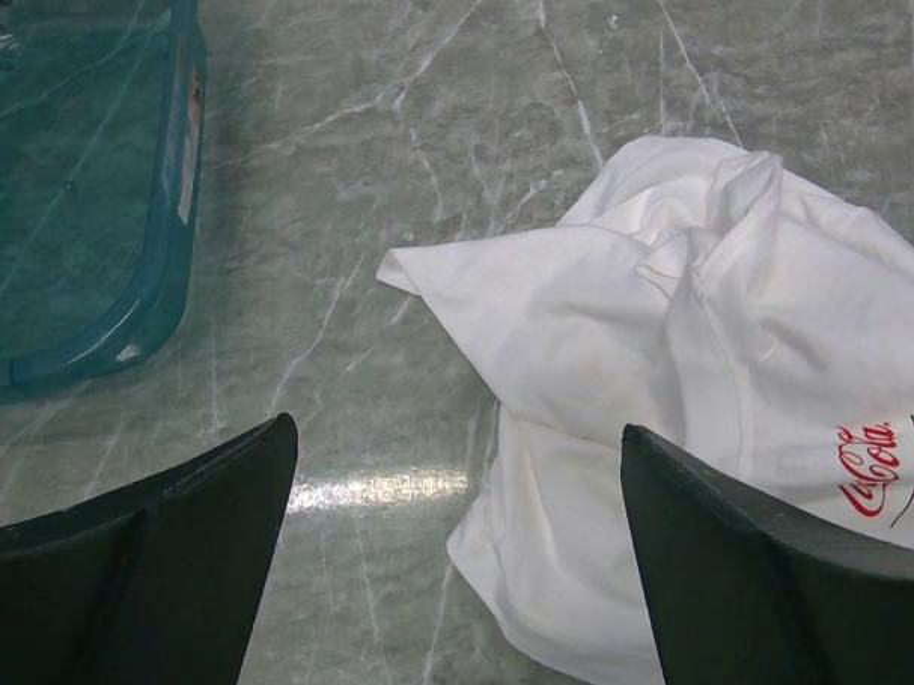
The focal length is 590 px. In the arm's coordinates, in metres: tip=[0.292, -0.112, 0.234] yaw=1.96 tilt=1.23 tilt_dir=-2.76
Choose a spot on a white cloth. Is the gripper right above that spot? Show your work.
White cloth: at (714, 304)
Where the gripper would land: (464, 519)
Offset right in the image ≈ 0.111 m
Offset up in the image ≈ 0.081 m
Image right, in the arm's axes = (cos(yaw), sin(yaw)) = (cos(1.96), sin(1.96)) = (-0.379, 0.925)
Image up, in the arm's axes = (-sin(yaw), cos(yaw)) = (-0.925, -0.379)
Move = offset right × image right + offset up × image up = 0.111 × (-0.379, 0.925) + 0.081 × (-0.925, -0.379) = (-0.117, 0.072) m
Target = tip + move = (0.292, -0.112) + (-0.117, 0.072) = (0.175, -0.040) m
Length of the move = √((-0.117)² + 0.072²) = 0.137 m
Lined up (within 0.02 m)? 0.137 ≥ 0.02, so no
